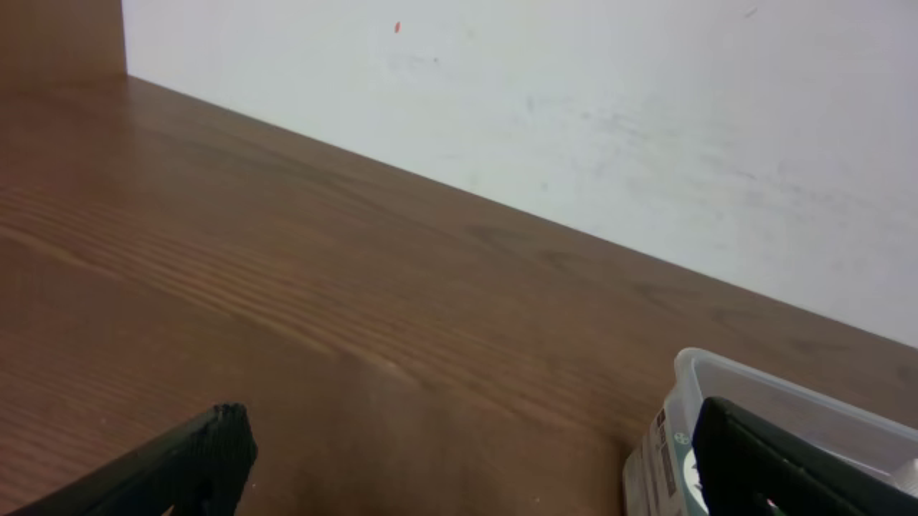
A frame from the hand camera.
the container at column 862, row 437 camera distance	0.281 m
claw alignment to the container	0.244 m right; 0.149 m down
